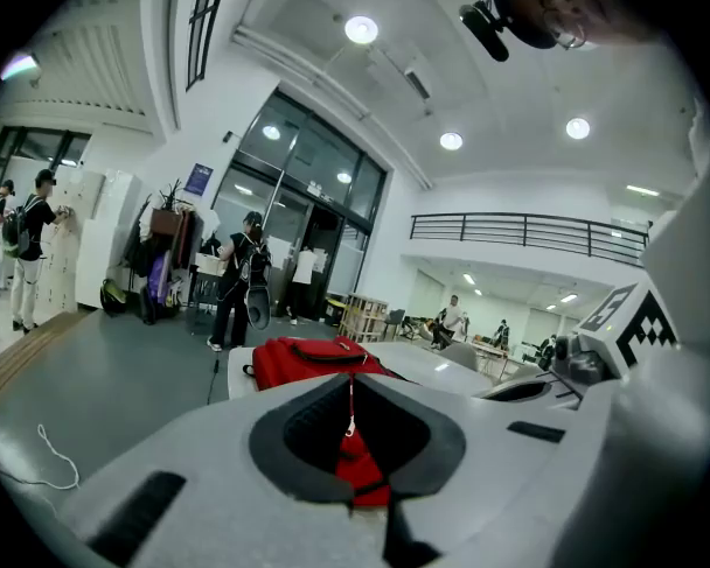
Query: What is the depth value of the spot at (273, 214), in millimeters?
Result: Maybe 2912 mm.
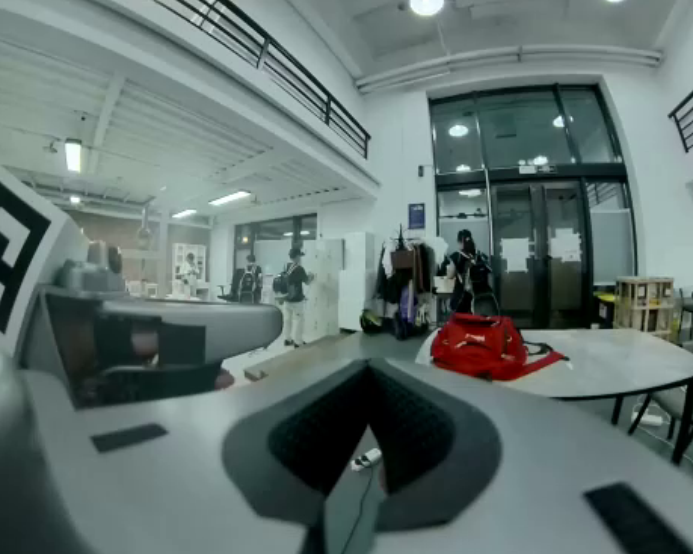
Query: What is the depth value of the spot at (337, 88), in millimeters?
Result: Maybe 3204 mm.
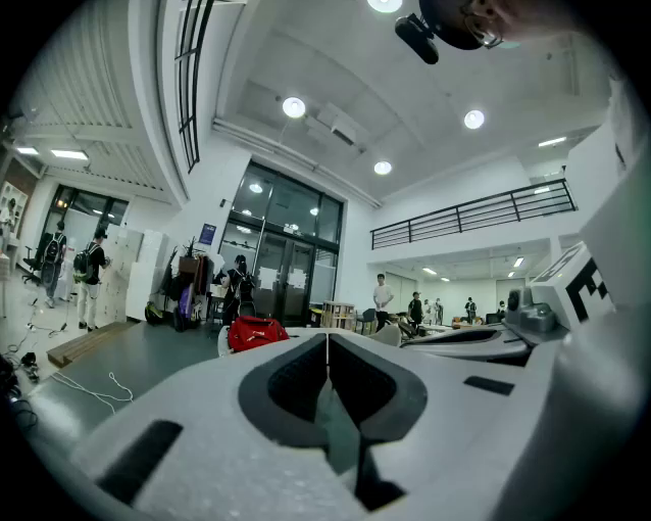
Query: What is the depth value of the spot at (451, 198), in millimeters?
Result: Maybe 3528 mm.
